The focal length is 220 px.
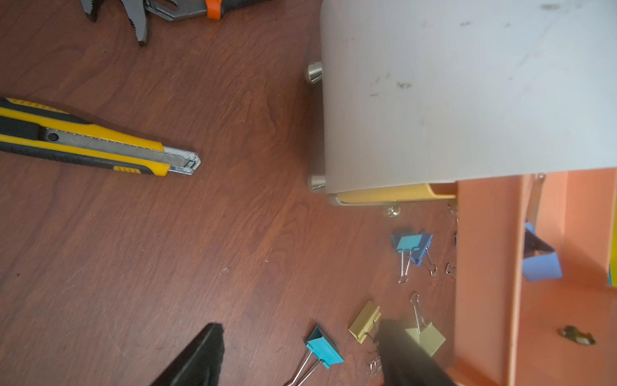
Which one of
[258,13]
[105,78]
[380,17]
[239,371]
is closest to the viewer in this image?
[380,17]

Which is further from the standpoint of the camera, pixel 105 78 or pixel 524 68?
pixel 105 78

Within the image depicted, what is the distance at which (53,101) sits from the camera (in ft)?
0.57

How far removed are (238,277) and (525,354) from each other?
0.778 feet

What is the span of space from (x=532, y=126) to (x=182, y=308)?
11.04 inches

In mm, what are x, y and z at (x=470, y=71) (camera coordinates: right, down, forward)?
(76, -54, 110)

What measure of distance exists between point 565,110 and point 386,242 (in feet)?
0.92

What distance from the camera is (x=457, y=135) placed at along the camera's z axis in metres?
0.11

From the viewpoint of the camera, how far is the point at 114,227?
0.625ft

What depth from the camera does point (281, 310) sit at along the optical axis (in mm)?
266

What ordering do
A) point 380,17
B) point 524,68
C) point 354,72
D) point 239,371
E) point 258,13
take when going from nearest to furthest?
point 524,68 < point 380,17 < point 354,72 < point 239,371 < point 258,13

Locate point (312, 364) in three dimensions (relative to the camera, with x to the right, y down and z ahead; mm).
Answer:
(4, 206, 284)

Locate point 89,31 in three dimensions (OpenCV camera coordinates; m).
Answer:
(-0.183, -0.126, 0.187)

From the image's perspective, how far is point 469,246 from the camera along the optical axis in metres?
0.13

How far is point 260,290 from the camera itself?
0.25 metres

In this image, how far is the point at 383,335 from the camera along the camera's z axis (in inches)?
3.39

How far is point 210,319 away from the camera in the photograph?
0.744 feet

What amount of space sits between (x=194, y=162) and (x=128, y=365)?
181mm

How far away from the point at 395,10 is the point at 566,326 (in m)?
0.24

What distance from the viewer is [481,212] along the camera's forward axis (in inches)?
4.79

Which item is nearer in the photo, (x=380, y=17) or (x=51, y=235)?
(x=380, y=17)

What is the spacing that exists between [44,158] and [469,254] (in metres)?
0.30
